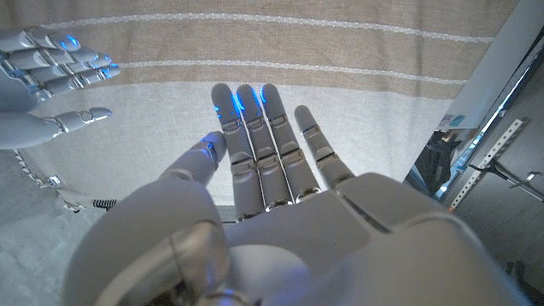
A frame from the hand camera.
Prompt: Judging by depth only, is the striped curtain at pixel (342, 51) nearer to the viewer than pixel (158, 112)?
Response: Yes

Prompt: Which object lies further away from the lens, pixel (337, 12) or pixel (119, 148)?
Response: Pixel (119, 148)

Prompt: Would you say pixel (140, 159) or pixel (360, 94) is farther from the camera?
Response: Pixel (140, 159)

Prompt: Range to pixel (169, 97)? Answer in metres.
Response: 0.638 m

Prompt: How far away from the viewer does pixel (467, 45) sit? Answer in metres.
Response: 0.569 m

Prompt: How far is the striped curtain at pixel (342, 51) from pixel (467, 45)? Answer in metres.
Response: 0.354 m

